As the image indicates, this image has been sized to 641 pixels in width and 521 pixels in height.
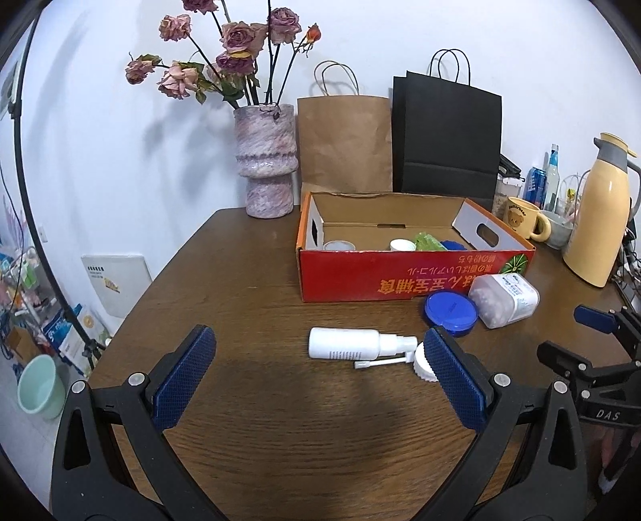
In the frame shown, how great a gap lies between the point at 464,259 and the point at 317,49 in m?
0.534

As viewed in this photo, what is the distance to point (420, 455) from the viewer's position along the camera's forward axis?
0.403 ft

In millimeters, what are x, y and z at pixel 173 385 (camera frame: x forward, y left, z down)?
(63, 48, 44)

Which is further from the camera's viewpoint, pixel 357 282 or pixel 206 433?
pixel 357 282

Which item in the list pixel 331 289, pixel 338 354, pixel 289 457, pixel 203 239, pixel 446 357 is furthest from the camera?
pixel 203 239

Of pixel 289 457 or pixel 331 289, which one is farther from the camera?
pixel 331 289

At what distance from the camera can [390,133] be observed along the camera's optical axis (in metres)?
0.475

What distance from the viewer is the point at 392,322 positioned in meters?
0.251

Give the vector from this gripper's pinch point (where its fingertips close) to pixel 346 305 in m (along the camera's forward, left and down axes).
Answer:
(0.145, -0.032, 0.024)

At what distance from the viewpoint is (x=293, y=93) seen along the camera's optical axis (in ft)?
1.571

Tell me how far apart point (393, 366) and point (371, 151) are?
428 millimetres

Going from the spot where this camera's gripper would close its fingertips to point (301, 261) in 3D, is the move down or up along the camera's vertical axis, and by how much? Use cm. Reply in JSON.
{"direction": "up", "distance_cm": 2.7}

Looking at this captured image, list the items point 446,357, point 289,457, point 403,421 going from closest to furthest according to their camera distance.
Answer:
point 446,357 < point 289,457 < point 403,421

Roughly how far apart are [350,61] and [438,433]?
65.4cm

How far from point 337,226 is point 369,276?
0.222 m

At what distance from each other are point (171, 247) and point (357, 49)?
75.3 cm

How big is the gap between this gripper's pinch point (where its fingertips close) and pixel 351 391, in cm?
9.8

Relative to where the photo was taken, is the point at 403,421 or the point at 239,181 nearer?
the point at 403,421

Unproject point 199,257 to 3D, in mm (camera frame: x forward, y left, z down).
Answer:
(377, 198, 6)

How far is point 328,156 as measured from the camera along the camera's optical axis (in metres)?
0.500

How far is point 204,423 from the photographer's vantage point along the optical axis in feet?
0.481

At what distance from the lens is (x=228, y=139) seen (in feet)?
1.733

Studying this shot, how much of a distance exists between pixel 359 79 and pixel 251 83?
0.250 metres

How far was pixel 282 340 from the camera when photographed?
0.765 ft

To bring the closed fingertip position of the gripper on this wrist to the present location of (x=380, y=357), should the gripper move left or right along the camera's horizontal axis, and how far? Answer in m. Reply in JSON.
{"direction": "right", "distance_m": 0.057}

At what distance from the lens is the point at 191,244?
417mm

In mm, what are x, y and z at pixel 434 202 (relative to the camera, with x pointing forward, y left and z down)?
(444, -229, -101)
